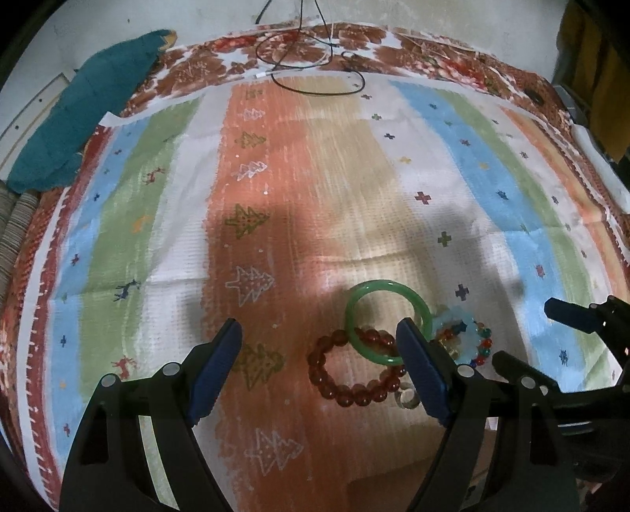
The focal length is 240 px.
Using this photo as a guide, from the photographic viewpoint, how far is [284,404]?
0.502 feet

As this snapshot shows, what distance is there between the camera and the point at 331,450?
0.453 ft

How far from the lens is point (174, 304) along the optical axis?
18.3cm

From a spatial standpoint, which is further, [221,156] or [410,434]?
[221,156]

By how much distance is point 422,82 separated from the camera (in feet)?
1.354

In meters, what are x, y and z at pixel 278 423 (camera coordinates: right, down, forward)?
(-0.029, 0.119, 0.145)

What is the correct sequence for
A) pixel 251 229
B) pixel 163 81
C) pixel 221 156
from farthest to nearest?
pixel 163 81, pixel 221 156, pixel 251 229

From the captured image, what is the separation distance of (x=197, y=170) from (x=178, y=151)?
0.070m

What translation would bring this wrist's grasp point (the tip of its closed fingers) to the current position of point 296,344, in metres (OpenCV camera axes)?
(-0.017, 0.030, 0.046)

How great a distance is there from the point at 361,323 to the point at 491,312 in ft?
0.437

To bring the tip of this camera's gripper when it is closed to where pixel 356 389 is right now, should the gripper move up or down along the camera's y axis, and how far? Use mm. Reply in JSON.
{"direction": "down", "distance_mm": 63}

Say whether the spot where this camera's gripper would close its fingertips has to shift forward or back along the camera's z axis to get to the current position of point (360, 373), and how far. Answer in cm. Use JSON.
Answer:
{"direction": "forward", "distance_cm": 3.8}

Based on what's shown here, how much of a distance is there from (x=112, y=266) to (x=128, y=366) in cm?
11.6

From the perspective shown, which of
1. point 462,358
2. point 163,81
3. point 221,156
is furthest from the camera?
point 163,81

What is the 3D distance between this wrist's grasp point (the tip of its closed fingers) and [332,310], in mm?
62

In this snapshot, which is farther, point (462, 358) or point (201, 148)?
point (201, 148)

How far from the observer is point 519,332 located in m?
0.176

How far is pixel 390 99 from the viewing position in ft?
1.147

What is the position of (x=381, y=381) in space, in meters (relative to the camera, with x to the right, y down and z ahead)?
(0.048, 0.093, 0.166)

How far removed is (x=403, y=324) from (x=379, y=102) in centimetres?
38.4

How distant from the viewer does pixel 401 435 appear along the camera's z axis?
0.145 m

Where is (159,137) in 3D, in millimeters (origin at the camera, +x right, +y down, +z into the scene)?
(-266, -204, 300)

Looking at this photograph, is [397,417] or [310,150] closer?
[397,417]

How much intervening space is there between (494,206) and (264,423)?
0.340m

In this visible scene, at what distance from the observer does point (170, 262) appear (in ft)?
0.659

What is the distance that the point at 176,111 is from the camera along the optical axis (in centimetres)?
33.7

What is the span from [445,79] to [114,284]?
0.801 metres
